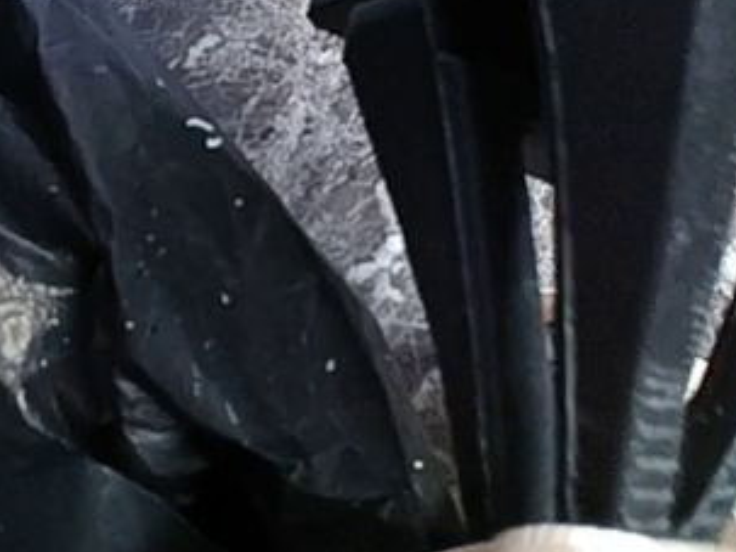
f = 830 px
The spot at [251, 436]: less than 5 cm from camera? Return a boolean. false
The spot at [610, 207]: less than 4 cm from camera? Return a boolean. false
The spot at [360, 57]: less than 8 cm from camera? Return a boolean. false
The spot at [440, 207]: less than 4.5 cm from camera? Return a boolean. false
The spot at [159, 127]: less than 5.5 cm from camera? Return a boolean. false
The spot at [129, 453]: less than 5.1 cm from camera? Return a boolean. false
